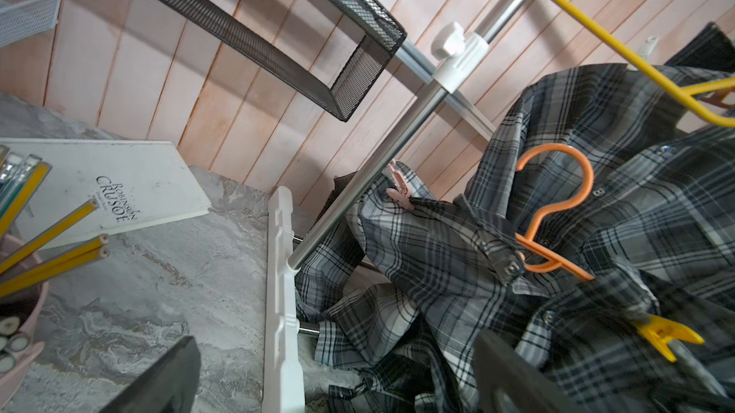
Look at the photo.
Checking alignment with the yellow clothespin at pixel (x=660, y=329): does the arm go left or right? Answer: Right
Camera-to-yellow clothespin at pixel (x=660, y=329) range, in centimetres? Answer: 21.5cm
From the tips of the fingers, how far is it to the white book at pixel (x=138, y=177), in centimetres? Answer: 43.0cm
